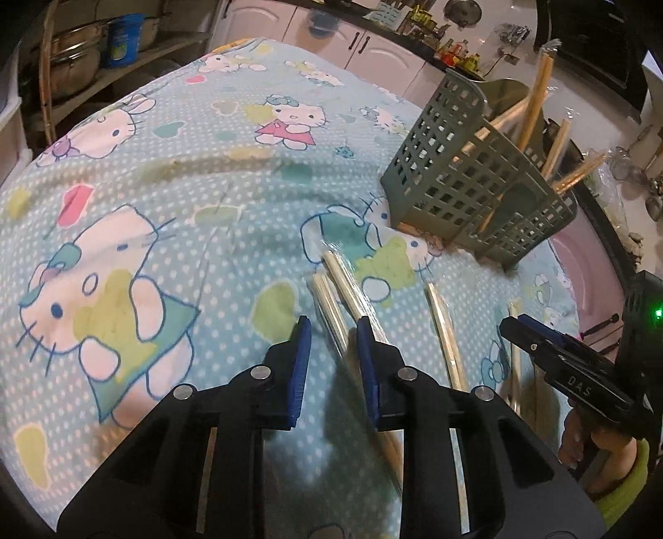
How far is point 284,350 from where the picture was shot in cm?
9.0

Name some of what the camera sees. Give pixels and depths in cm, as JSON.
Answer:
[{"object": "cartoon-cat cloth", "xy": [166, 174], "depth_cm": 12.7}]

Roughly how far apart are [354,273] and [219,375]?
92 mm

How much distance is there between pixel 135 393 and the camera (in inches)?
2.72

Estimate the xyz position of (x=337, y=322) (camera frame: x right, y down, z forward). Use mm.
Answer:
(3, 29, 126)

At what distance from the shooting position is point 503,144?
12.5 centimetres

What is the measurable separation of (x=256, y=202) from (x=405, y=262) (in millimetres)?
106

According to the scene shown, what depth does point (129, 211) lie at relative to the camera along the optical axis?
0.347 feet

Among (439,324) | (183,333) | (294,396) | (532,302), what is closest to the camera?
(294,396)

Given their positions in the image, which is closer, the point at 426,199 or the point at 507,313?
the point at 426,199

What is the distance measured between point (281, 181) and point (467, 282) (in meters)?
0.166

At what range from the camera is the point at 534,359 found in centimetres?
13.5

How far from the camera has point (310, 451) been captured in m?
0.087

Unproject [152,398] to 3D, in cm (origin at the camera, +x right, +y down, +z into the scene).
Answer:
(-7.0, 5.3, 7.2)

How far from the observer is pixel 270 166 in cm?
16.6

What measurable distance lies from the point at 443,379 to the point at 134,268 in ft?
0.580

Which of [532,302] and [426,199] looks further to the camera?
[532,302]

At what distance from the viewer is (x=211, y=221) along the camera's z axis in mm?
125
